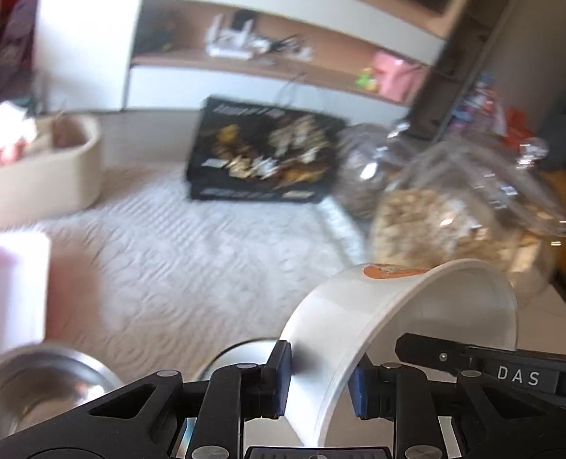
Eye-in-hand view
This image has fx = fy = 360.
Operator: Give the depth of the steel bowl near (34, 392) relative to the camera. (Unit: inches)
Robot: 9.8 in
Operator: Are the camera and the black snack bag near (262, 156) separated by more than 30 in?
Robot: no
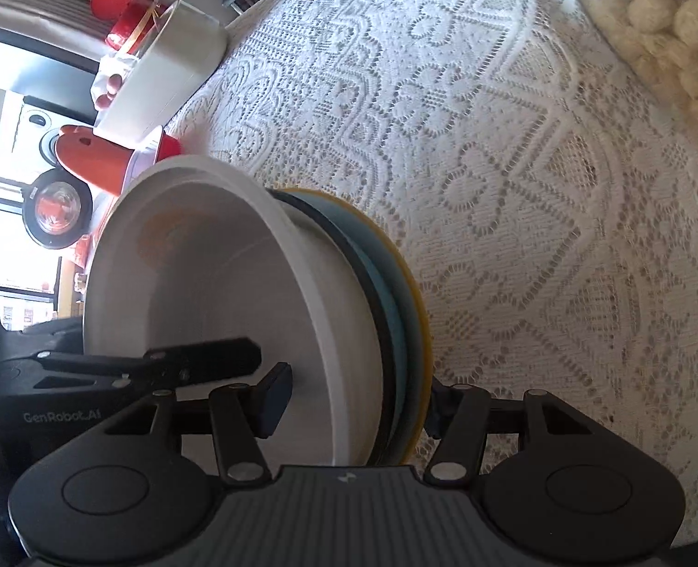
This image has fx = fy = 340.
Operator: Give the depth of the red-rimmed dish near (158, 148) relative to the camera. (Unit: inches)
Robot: 13.5 in
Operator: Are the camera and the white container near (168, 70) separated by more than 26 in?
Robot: no
